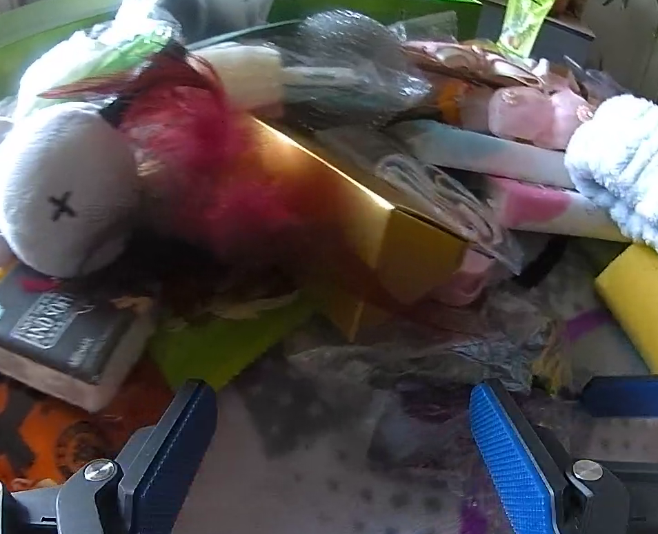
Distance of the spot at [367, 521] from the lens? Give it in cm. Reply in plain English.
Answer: In this image, the depth of the spot at [367, 521] is roughly 12.9 centimeters.
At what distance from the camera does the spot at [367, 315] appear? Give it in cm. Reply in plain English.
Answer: From the viewpoint of this photo, the spot at [367, 315] is 14.4 centimeters away.
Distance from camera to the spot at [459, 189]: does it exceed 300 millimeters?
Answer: no
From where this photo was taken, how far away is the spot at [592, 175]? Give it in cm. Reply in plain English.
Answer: The camera is separated from the spot at [592, 175] by 15.5 centimeters.
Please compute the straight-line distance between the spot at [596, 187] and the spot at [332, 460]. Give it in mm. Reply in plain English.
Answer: Straight-line distance, the spot at [596, 187] to the spot at [332, 460]: 161 millimeters.
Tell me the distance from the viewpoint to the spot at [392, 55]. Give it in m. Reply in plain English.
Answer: The depth of the spot at [392, 55] is 0.198 meters.
